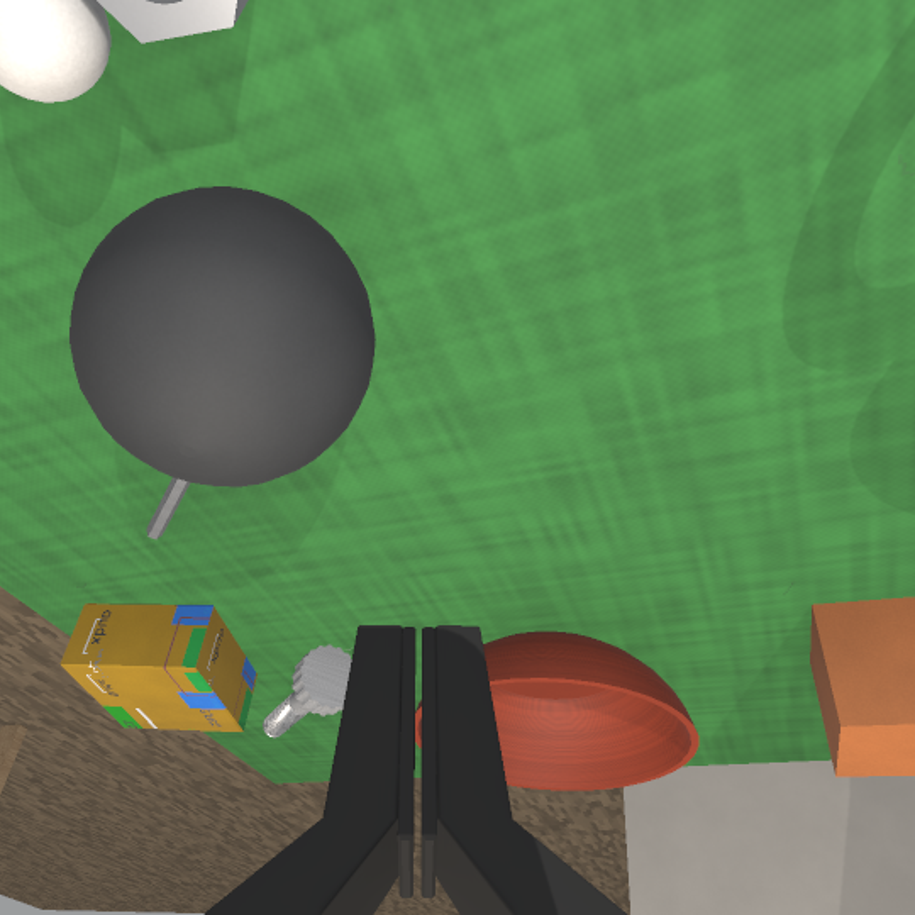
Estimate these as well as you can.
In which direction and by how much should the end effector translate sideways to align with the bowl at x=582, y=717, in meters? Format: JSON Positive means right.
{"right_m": 0.074}
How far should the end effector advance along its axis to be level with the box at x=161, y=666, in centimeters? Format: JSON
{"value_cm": 14.1}
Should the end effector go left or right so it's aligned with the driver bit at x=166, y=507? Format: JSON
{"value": "left"}
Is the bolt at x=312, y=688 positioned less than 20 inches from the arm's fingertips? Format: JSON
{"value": true}
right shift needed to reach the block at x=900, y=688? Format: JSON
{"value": true}
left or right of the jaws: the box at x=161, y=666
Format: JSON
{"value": "left"}
